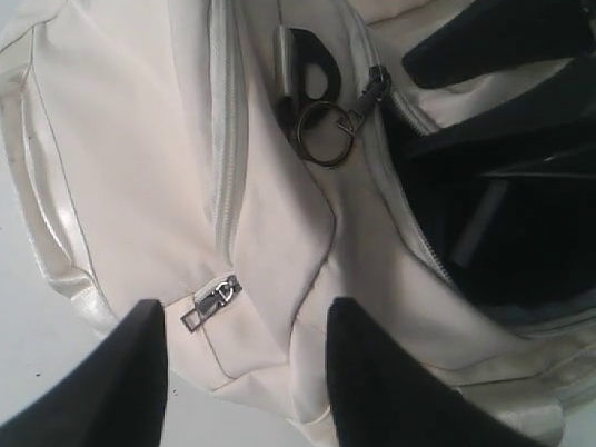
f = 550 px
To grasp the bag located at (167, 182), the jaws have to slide left.
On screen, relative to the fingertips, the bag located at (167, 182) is higher.
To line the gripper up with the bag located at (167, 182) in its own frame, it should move 0.041 metres to the left and 0.030 metres down.
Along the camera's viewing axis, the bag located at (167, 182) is 0.303 metres out.
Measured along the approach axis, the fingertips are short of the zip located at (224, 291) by 0.158 metres.
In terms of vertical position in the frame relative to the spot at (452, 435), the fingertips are further up.
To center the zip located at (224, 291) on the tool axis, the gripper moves 0.009 metres to the left and 0.083 metres down.
